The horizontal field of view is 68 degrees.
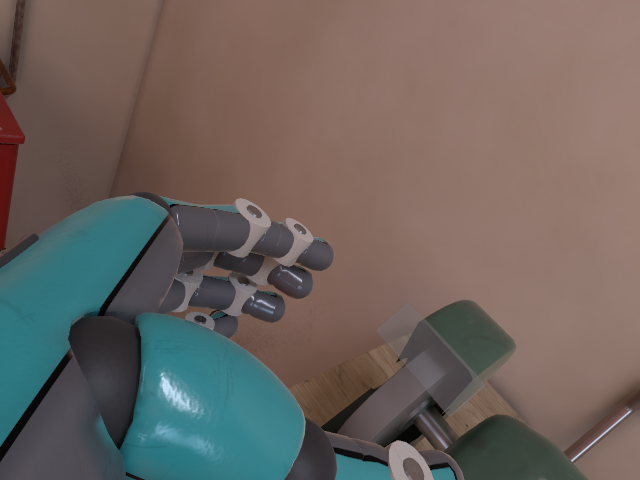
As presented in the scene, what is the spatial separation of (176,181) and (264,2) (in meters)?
0.49

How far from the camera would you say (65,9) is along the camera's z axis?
1046 mm

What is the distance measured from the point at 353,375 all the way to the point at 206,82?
2.578ft

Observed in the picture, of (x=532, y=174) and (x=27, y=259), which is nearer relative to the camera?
(x=27, y=259)

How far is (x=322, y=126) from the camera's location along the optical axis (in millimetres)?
854

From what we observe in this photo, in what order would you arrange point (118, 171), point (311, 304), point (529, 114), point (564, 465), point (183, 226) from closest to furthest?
point (183, 226) < point (564, 465) < point (529, 114) < point (311, 304) < point (118, 171)

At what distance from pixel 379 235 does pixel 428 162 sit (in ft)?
0.49

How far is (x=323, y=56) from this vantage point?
83.6 cm

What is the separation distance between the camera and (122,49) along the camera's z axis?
3.885 ft

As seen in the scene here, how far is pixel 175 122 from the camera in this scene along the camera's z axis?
1.18 metres

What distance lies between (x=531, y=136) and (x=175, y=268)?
0.63 meters

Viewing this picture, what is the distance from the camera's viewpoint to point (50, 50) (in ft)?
3.56

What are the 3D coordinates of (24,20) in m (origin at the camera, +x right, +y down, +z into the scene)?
(-0.632, -0.470, 1.014)

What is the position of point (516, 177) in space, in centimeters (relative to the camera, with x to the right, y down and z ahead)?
(26.2, -8.3, 63.2)

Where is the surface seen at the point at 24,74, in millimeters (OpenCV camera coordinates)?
(-678, -380, 1087)

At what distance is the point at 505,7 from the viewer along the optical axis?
62.0 centimetres

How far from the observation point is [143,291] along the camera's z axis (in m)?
0.07

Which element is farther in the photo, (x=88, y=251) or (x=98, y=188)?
(x=98, y=188)

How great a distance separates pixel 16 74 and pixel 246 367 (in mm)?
1269

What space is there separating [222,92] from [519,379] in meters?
0.81

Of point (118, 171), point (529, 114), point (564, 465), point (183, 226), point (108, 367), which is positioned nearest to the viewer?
point (108, 367)

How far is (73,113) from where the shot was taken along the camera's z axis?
1.22m

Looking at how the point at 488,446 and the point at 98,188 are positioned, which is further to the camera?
the point at 98,188
